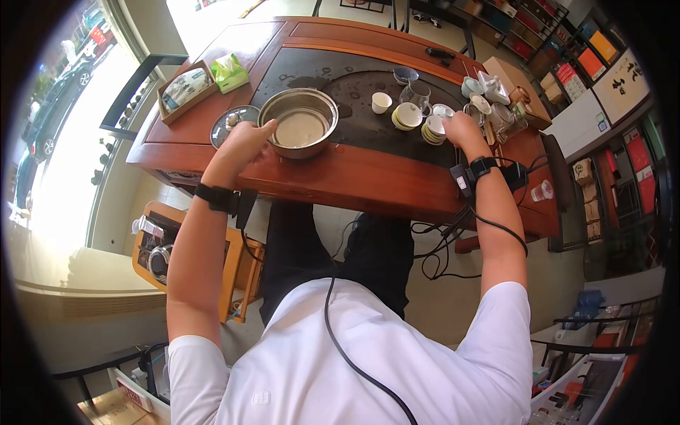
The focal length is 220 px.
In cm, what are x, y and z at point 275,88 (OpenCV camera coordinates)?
(-18.9, -36.1, 54.7)

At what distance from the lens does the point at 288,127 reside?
0.457 m

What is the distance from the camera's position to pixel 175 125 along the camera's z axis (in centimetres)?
49.8

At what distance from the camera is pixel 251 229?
103.8 centimetres

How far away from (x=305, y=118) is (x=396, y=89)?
1.147ft

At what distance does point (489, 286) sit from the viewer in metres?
0.281

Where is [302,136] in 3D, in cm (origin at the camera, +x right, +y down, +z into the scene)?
(-8.5, -17.0, 46.7)

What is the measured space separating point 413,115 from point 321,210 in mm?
798

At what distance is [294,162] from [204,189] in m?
0.258

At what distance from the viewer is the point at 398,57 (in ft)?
2.129

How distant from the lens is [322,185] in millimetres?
529

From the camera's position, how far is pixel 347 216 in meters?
1.267

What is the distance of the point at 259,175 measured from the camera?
1.725ft

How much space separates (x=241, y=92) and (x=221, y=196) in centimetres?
42.4

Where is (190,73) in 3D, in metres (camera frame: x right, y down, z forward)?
(-0.507, -0.469, 0.495)

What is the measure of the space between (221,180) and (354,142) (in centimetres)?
33.3

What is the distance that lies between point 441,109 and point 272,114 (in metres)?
0.460

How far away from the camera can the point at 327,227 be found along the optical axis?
1191mm
